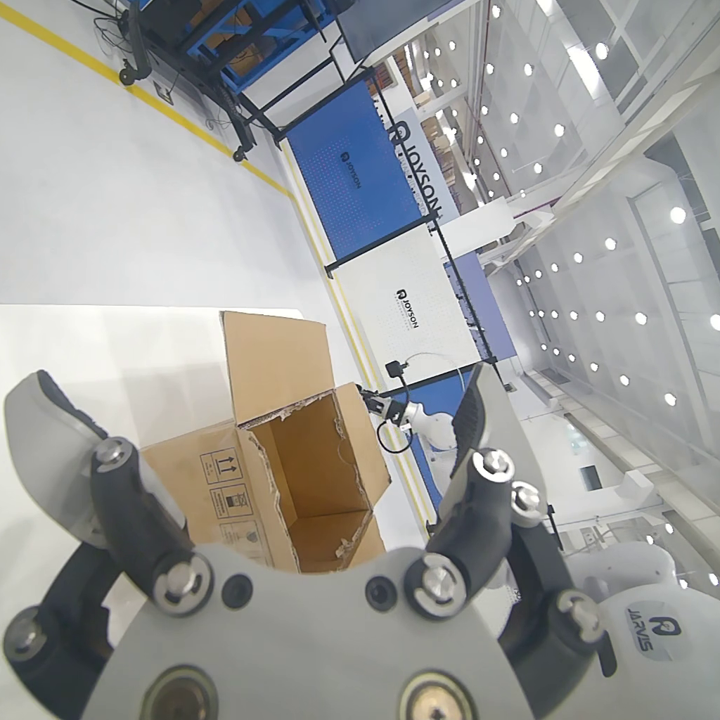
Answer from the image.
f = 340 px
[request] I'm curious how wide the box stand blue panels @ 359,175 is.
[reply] 0.88 m.
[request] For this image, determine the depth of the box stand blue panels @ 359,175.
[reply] 3.17 m.
